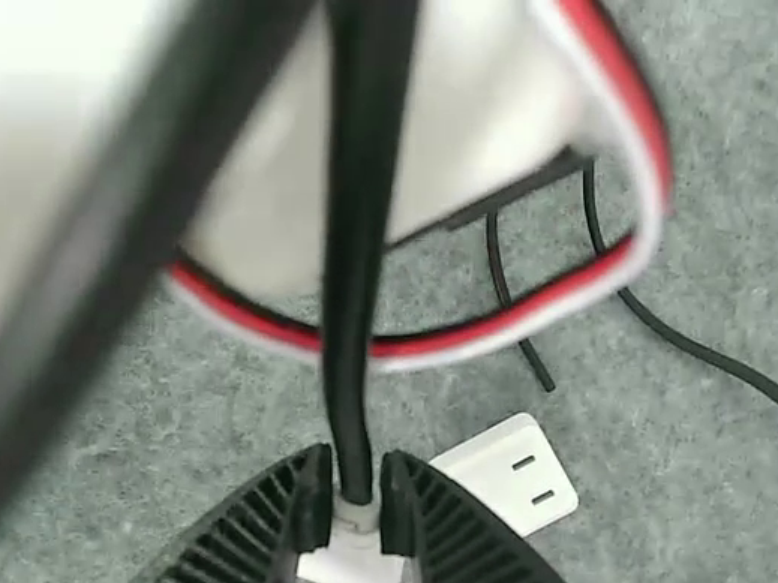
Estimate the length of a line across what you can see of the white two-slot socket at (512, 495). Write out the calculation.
Real span ≈ 3.6 cm
Edges: (479, 434), (533, 533)
Apparent span = sqrt((533 - 479)^2 + (533 - 434)^2) = 113 px
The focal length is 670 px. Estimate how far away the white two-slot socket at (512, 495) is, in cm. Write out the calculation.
Distance from the camera = focal length * real span / apparent span = 670 * 3.6 / 113 = 21.3 cm
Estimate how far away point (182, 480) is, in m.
0.21
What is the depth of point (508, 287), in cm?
22.1
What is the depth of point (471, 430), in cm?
22.1
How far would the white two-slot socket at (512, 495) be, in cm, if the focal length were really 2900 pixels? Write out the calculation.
Distance from the camera = focal length * real span / apparent span = 2900 * 3.6 / 113 = 92.4 cm
